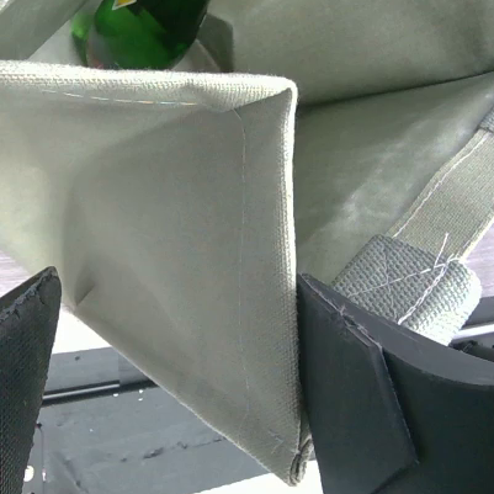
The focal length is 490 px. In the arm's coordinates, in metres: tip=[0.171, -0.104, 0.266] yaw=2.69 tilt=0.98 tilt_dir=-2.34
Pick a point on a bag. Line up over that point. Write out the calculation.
Bag: pixel (171, 191)
Going straight down, the gripper lands at: (146, 277)
Error right in the picture ≈ 0.001 m
Error up in the picture ≈ 0.030 m
Picture right, in the arm's axes = (cos(yaw), sin(yaw)) = (cos(2.69), sin(2.69)) = (-0.900, 0.436)
Picture up, in the arm's axes = (-sin(yaw), cos(yaw)) = (-0.436, -0.900)
Move = error right · picture right + error up · picture up = 0.001 · (-0.900, 0.436) + 0.030 · (-0.436, -0.900) = (-0.014, -0.027) m
Target = tip + move = (0.171, -0.104) + (-0.014, -0.027) = (0.157, -0.131) m
Distance to move = √((-0.014)² + (-0.027)²) = 0.030 m
Lined up to begin with (within 0.02 m)? 0.030 ≥ 0.02, so no
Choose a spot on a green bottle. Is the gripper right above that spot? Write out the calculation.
Green bottle: pixel (144, 25)
Going straight down, the gripper lands at: (146, 277)
Error right in the picture ≈ 0.042 m
Error up in the picture ≈ 0.148 m
Picture right, in the arm's axes = (cos(yaw), sin(yaw)) = (cos(2.69), sin(2.69)) = (-0.900, 0.436)
Picture up, in the arm's axes = (-sin(yaw), cos(yaw)) = (-0.436, -0.900)
Move = error right · picture right + error up · picture up = 0.042 · (-0.900, 0.436) + 0.148 · (-0.436, -0.900) = (-0.102, -0.115) m
Target = tip + move = (0.171, -0.104) + (-0.102, -0.115) = (0.069, -0.219) m
Distance to move = √((-0.102)² + (-0.115)²) = 0.154 m
Lined up (within 0.02 m)? 0.154 ≥ 0.02, so no
